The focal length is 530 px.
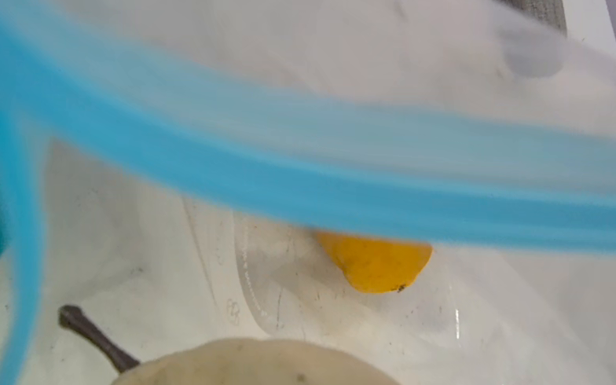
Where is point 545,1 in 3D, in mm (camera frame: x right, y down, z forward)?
(188, -142, 422)

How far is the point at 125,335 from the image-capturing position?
0.735ft

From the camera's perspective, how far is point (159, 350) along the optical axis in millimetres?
231

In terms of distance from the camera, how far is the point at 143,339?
22.8cm

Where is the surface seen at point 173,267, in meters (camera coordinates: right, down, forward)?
(-0.062, 0.032, 0.242)

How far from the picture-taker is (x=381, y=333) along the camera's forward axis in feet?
1.00

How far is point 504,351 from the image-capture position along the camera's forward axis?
0.37 m

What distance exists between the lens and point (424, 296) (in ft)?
1.09

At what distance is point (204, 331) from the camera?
24.4cm

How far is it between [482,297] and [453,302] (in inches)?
1.16

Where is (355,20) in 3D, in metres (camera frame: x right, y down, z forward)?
(0.030, -0.104, 0.343)

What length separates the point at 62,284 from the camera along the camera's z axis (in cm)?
21.4

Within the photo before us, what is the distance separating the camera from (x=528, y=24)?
41.9 cm
